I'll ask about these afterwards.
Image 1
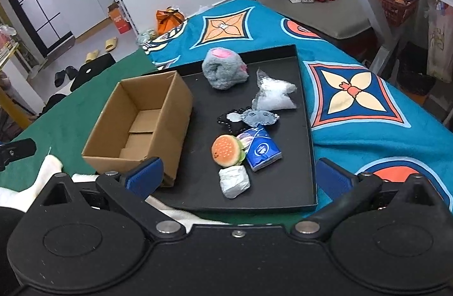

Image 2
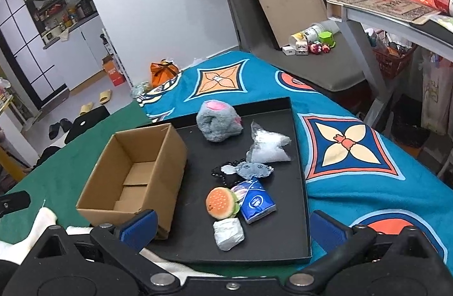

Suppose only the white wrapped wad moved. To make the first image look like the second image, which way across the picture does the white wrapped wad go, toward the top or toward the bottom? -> toward the bottom
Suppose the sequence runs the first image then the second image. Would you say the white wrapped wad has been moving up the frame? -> no
